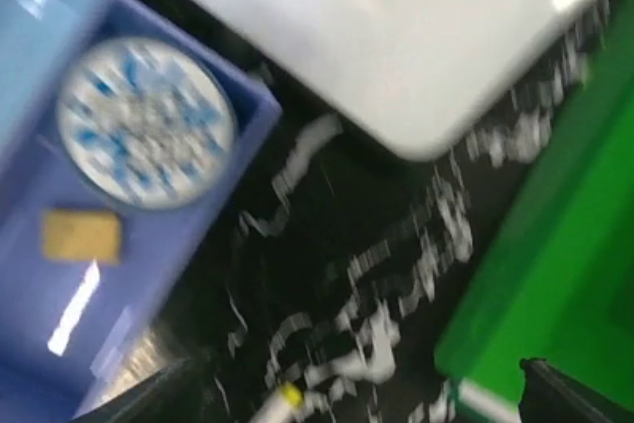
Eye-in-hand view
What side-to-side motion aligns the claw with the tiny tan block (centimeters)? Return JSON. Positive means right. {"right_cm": -12.8}
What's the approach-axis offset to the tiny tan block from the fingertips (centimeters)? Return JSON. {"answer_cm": 11.9}
